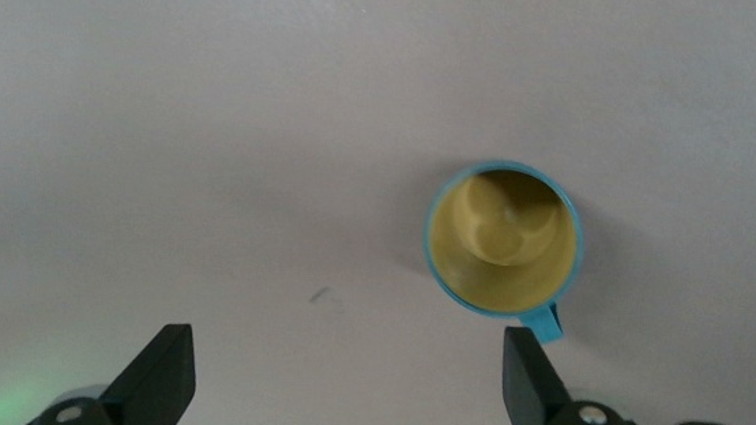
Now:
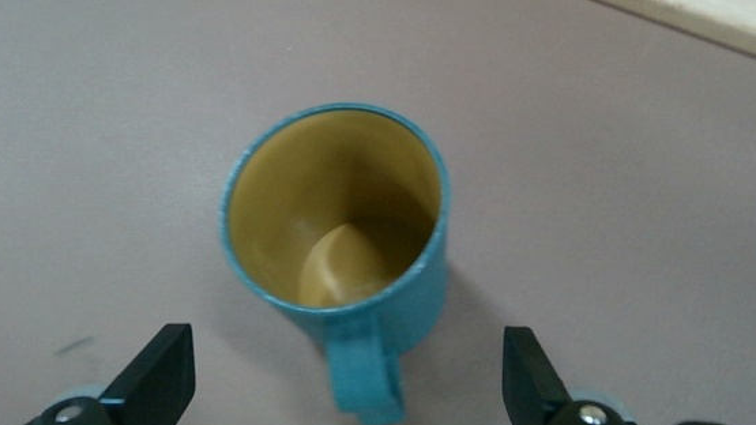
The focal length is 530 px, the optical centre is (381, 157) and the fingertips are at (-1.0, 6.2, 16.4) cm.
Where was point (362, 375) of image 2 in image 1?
[544, 331]
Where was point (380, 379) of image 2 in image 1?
[553, 328]
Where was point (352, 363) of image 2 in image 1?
[537, 328]
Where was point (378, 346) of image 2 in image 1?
[551, 317]
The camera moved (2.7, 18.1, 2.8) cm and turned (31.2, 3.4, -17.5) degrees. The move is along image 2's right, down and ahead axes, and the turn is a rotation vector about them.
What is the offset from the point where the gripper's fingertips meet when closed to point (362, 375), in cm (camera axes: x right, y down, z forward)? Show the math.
In image 1: (544, 331)
Lens distortion: small
With the camera's turn undone = (544, 331) rotated by (-31.2, -3.4, 17.5) degrees = (435, 830)
Parallax in y = 830 - 375 = 455 px
Pixels from centre = 830 - 157 = 673 px
Depth = (focal length * move down - pixels from centre * move ahead) / parallax = (530 * 18.1 - 673 * 2.8) / 455 = (9593 - 1884.4) / 455 = 7708.6 / 455 = 16.9 cm
Right of the camera = (x - centre x) * depth / focal length = (362 - 381) * 16.9 / 530 = -0.6 cm
Down from the camera = (y - centre y) * depth / focal length = (375 - 157) * 16.9 / 530 = 7.0 cm
From the fingertips = (right, down, depth) - fingertips = (-0.6, 7.0, 16.9) - (-1.0, 6.2, 16.4) = (0.4, 0.8, 0.5) cm
Between the fingers? yes
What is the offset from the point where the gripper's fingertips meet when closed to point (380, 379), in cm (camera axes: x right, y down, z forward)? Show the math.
In image 1: (553, 328)
Lens distortion: small
With the camera's turn undone = (553, 328) rotated by (-31.2, -3.4, 17.5) degrees = (448, 828)
Parallax in y = 828 - 379 = 449 px
Pixels from centre = 828 - 157 = 671 px
Depth = (focal length * move down - pixels from centre * move ahead) / parallax = (530 * 18.1 - 671 * 2.8) / 449 = (9593 - 1878.8) / 449 = 7714.2 / 449 = 17.2 cm
Right of the camera = (x - centre x) * depth / focal length = (380 - 381) * 17.2 / 530 = 0.0 cm
Down from the camera = (y - centre y) * depth / focal length = (379 - 157) * 17.2 / 530 = 7.2 cm
From the fingertips = (right, down, depth) - fingertips = (0.0, 7.2, 17.2) - (-1.0, 6.2, 16.4) = (1.0, 1.0, 0.8) cm
Between the fingers? maybe
